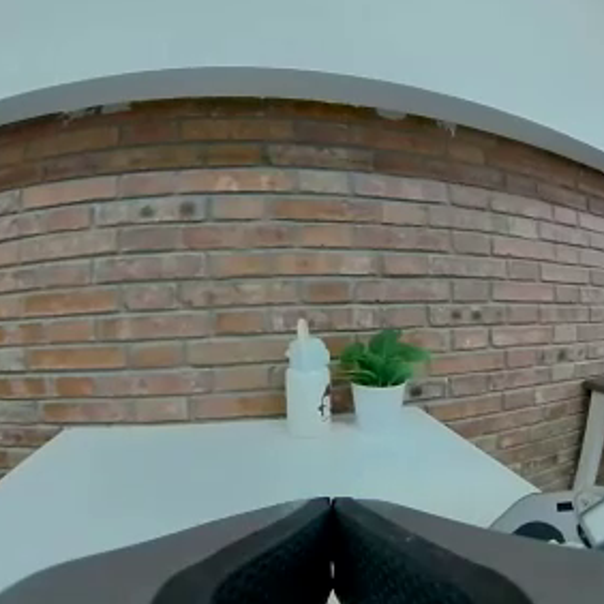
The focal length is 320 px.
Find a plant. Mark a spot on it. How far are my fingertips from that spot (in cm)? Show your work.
Where the fingertips would meet: pixel (348, 491), depth ≈ 11.0 cm
Plant: pixel (382, 365), depth ≈ 59.8 cm
Ahead = object depth - fingertip depth = 59.8 - 11.0 = 48.8 cm
Right of the fingertips ≈ 9.6 cm
Down from the fingertips ≈ -1.3 cm
Straight-line distance = √(ahead² + right² + down²) = √(48.8² + 9.6² + (-1.3)²) = 49.8 cm
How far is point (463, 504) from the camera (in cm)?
38.4
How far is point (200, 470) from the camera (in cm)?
48.3
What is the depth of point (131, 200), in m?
0.586
